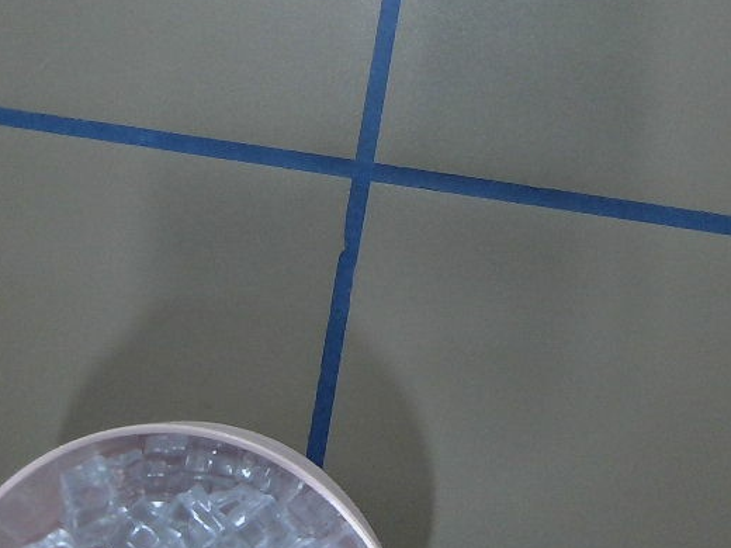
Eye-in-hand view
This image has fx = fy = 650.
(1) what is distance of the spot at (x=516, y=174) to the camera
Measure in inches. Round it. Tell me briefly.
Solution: Roughly 14 in.
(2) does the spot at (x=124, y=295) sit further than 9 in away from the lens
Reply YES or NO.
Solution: YES
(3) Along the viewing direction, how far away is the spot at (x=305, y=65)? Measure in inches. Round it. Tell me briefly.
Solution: Close to 14 in.
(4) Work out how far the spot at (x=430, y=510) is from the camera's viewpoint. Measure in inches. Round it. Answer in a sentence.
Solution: I'd say 14 in.
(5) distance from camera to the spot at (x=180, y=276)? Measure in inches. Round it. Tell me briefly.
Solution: Estimated at 14 in.
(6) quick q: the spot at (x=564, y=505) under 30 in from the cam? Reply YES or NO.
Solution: YES
